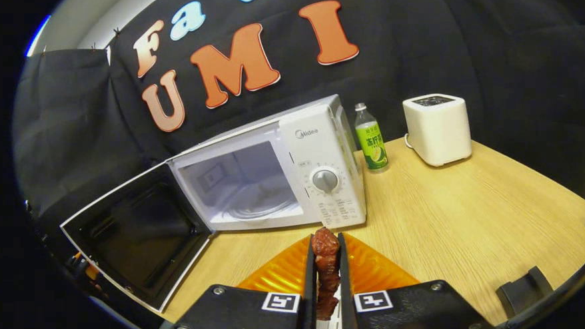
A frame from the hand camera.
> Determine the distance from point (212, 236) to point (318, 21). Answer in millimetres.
The distance is about 898 millimetres.
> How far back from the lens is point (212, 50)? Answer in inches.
Approximately 29 inches.
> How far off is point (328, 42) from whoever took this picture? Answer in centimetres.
Somewhere near 65 centimetres.
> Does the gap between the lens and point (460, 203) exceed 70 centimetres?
no
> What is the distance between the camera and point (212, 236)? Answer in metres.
0.54 metres, roughly.
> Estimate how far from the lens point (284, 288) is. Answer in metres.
I'd say 0.08 metres.
